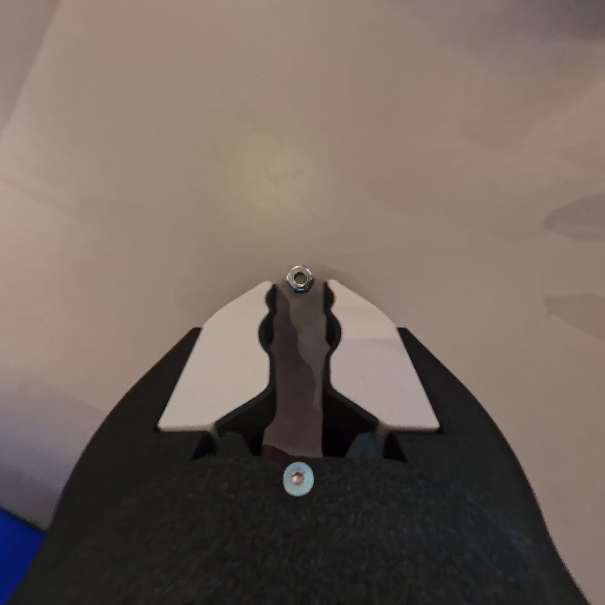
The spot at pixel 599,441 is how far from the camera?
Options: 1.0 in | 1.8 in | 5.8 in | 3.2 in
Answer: 5.8 in
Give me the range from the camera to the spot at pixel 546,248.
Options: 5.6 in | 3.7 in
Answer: 5.6 in
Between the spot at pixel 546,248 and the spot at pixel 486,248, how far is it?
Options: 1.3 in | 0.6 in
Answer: 1.3 in
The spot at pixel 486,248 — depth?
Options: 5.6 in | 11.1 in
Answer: 5.6 in
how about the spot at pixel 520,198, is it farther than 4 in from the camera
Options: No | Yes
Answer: Yes
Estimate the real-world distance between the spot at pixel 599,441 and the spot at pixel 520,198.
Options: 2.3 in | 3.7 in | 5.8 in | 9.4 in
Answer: 5.8 in
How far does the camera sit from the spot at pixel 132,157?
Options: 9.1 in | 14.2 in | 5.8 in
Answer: 5.8 in
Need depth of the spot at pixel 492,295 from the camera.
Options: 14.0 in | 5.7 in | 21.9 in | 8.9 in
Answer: 5.7 in
